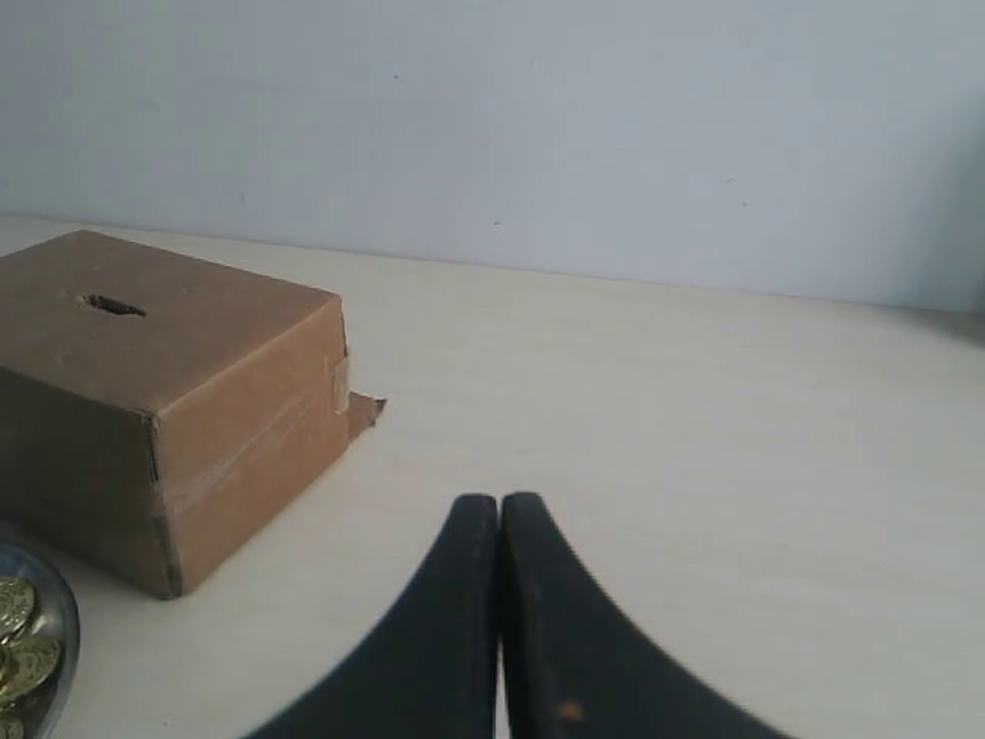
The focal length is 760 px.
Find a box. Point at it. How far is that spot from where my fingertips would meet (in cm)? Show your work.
Where the fingertips would meet: pixel (499, 553), depth ≈ 12.0 cm
Box: pixel (176, 399), depth ≈ 32.0 cm
Forward = object depth - fingertip depth = 32.0 - 12.0 = 20.0 cm
Right of the fingertips ≈ -13.3 cm
Down from the fingertips ≈ -0.9 cm
Distance = sqrt(forward^2 + right^2 + down^2) = sqrt(20.0^2 + (-13.3)^2 + (-0.9)^2) = 24.0 cm
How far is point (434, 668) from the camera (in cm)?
7.1
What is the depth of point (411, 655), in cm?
7.4
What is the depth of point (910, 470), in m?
0.47
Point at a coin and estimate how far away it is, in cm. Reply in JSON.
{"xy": [36, 655], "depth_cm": 32.5}
